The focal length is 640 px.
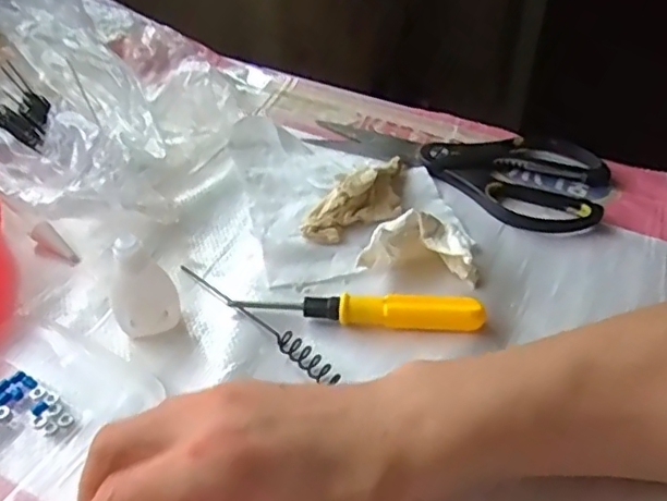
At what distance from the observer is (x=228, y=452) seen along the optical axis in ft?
0.740

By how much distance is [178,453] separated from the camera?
0.763ft

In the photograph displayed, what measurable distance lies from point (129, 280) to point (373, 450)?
16.8cm

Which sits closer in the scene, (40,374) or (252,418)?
(252,418)

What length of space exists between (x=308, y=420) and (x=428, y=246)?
174 mm

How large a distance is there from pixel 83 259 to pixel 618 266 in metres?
0.345

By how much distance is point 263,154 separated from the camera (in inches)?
19.43

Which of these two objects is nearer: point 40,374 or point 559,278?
point 40,374

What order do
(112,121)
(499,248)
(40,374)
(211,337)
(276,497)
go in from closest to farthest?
(276,497)
(40,374)
(211,337)
(499,248)
(112,121)

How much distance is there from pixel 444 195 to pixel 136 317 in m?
0.227

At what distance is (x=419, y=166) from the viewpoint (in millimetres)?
479

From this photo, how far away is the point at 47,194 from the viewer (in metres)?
0.377

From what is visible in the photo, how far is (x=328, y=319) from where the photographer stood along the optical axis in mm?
370

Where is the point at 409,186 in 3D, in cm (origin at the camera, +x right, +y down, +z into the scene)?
(5.6, -4.7, 47.1)

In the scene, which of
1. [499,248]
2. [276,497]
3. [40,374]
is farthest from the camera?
[499,248]

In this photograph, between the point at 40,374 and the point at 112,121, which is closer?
the point at 40,374

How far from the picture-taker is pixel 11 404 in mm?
329

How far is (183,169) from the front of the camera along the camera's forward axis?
480 mm

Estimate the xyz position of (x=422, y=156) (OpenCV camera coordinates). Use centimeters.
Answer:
(6.7, -7.1, 48.2)

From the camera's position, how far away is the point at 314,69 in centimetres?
135.1

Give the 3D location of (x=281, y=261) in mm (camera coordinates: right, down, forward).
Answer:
(-33, 7, 406)

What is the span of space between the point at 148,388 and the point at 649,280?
30.5 centimetres

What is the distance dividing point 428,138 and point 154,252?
0.234m
